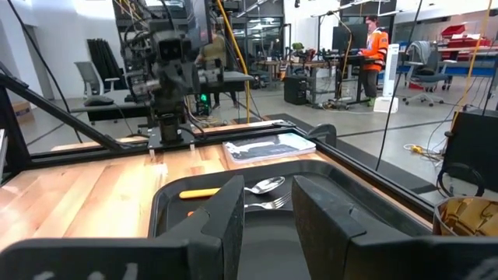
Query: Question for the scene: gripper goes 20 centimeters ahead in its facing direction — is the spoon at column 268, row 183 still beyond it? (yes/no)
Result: Yes.
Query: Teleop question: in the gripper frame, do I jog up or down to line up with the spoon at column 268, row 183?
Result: Down.
